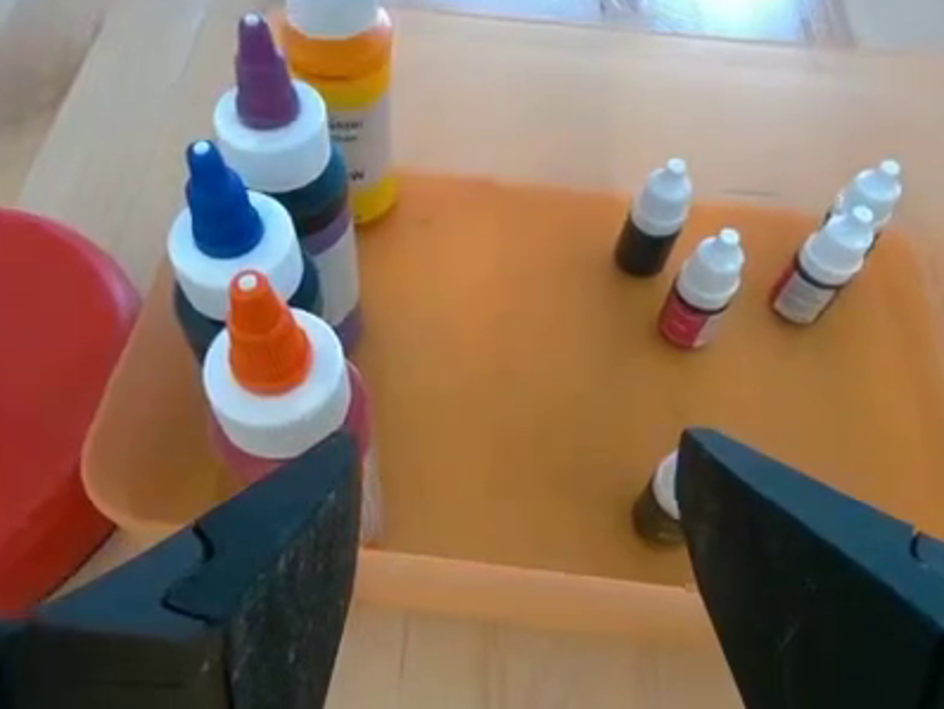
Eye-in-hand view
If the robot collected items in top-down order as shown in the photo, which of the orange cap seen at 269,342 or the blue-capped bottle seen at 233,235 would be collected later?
the orange cap
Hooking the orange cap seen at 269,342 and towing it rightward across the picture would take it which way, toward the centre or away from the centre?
toward the centre
